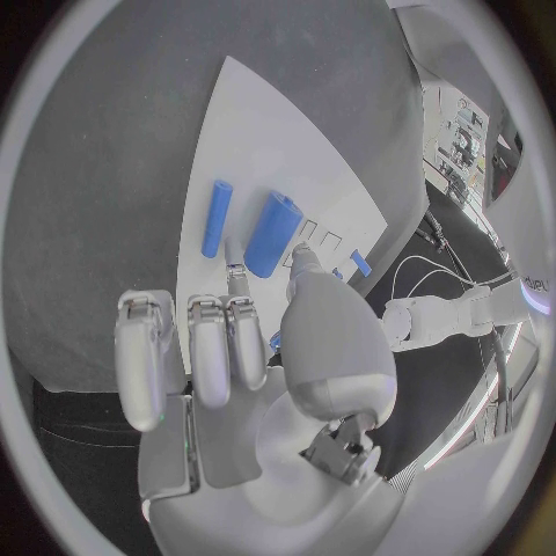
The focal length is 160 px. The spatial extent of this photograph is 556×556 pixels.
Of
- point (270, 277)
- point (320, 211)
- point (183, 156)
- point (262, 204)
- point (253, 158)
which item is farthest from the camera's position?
point (270, 277)

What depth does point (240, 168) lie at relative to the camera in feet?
0.35

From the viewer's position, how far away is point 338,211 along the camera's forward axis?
0.20m

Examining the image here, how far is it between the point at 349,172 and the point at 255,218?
12.6 centimetres

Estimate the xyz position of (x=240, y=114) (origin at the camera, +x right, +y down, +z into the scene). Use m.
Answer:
(-0.022, -0.089, 0.083)

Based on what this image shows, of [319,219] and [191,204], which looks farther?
[319,219]

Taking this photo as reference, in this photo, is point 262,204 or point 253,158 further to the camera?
point 262,204

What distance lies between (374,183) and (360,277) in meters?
0.30

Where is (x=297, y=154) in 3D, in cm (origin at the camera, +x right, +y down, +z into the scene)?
(2.1, -8.7, 12.2)

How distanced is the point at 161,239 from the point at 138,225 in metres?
0.02

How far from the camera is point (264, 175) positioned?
0.12m

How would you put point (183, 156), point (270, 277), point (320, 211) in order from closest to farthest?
1. point (183, 156)
2. point (320, 211)
3. point (270, 277)

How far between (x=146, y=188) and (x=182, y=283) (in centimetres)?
8.3

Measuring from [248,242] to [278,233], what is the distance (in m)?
0.04

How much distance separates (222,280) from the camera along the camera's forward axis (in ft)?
0.56

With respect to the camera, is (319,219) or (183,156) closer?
(183,156)

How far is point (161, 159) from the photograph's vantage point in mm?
79

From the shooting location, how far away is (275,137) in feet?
0.34

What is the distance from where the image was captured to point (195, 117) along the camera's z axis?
74 mm

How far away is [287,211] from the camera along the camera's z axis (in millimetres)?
120

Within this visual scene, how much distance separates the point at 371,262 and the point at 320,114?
0.41 meters

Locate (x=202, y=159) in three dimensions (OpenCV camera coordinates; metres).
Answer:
(-0.049, -0.065, 0.090)

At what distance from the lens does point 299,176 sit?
137 mm
